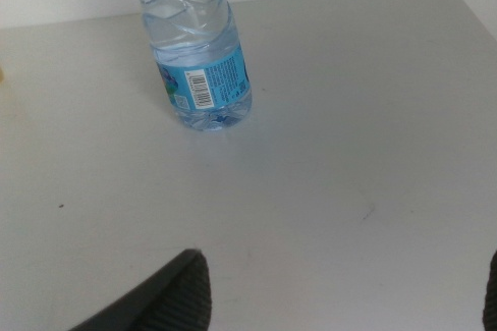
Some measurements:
Q: To aim at the bottle, where should the TCP go, across and up or down in mm? No need to be exact. Answer in JSON. Positive means left and up.
A: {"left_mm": 104, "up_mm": 53}
